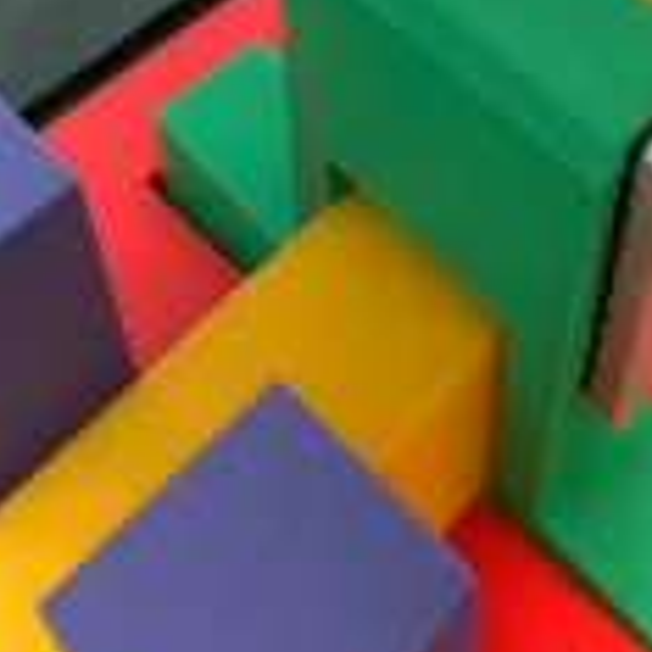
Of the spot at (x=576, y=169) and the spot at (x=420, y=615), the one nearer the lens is the spot at (x=420, y=615).
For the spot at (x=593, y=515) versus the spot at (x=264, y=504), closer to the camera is the spot at (x=264, y=504).
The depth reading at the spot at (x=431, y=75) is 0.120 m.
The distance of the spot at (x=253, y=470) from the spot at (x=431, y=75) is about 0.051 m.
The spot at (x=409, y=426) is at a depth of 0.128 m.
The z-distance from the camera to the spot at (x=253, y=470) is 0.092 m.
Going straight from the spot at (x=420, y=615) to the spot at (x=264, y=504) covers 0.019 m.
